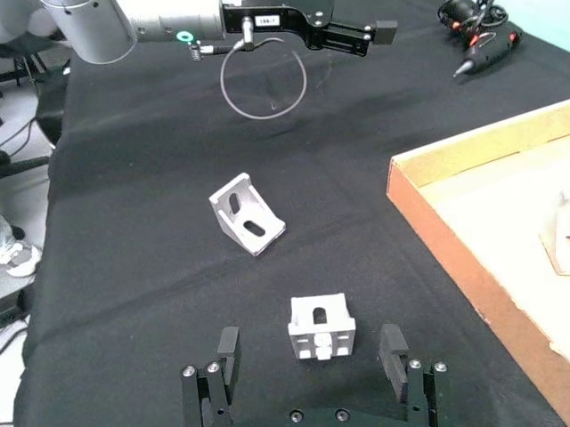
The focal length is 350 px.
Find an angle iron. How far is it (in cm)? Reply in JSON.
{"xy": [321, 326], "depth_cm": 18.3}
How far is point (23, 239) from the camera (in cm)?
127.0
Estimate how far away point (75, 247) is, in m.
0.289
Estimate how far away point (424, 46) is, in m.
0.451
